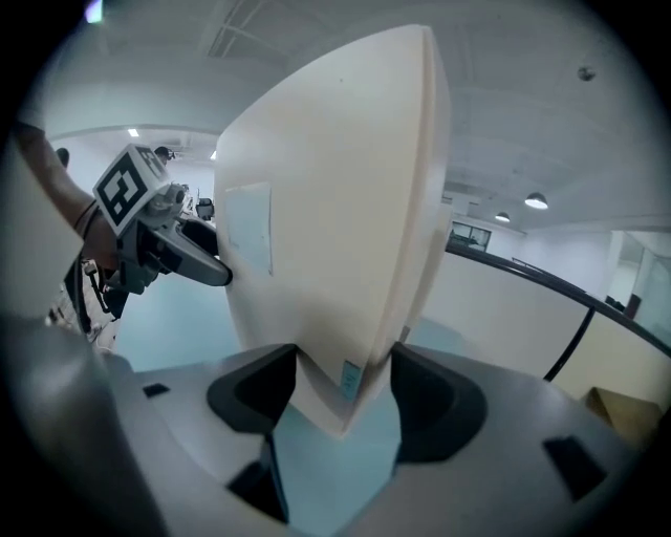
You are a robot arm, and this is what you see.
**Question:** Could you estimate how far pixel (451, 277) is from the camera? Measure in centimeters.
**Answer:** approximately 46.2 cm

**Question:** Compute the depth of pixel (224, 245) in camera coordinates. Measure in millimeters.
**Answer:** approximately 161 mm

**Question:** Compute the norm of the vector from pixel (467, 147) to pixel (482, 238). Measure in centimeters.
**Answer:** approximately 439.7 cm

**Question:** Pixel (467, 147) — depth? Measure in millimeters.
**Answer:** approximately 2693 mm

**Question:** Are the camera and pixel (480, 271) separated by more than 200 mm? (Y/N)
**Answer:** Y

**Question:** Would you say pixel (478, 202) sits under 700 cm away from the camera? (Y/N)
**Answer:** Y

